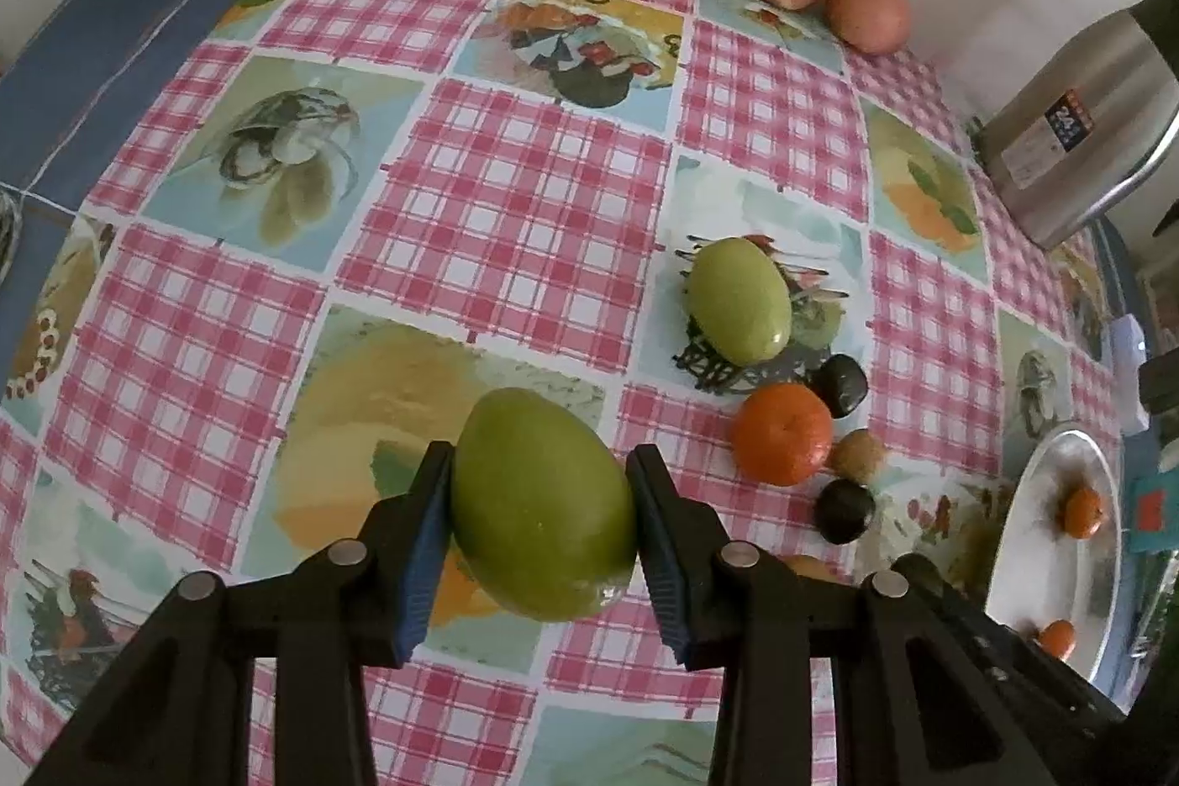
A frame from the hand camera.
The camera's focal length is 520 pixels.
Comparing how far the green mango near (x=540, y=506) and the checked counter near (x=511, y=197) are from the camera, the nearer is the green mango.
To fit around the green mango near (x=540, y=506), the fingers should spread 3.6 centimetres.
